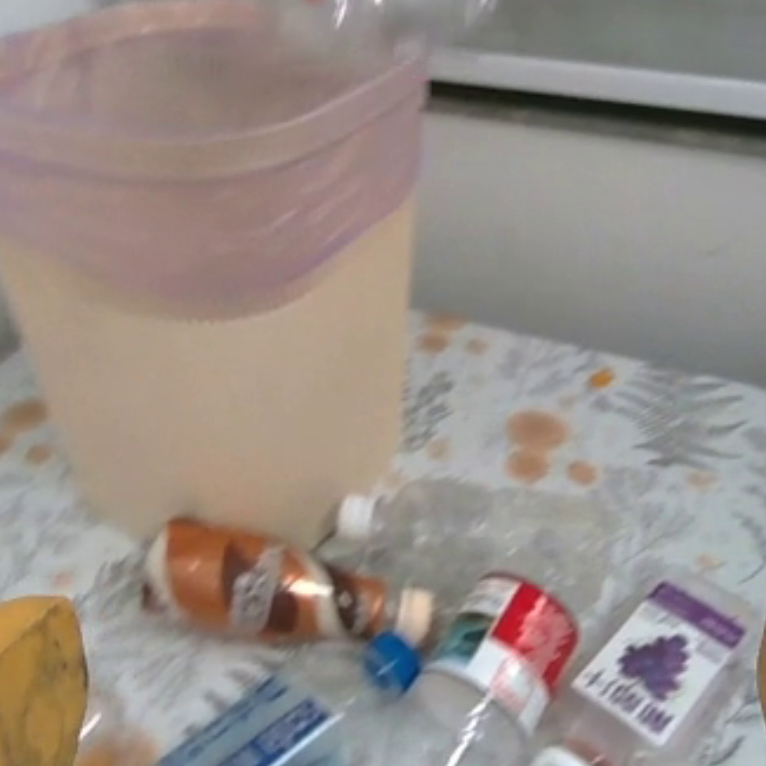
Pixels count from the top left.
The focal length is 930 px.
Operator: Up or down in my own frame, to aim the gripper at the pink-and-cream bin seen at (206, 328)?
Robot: down
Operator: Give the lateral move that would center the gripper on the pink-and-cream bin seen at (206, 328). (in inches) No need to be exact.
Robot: 4 left
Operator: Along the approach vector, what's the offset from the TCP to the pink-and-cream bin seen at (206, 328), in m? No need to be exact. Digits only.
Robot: 0.35
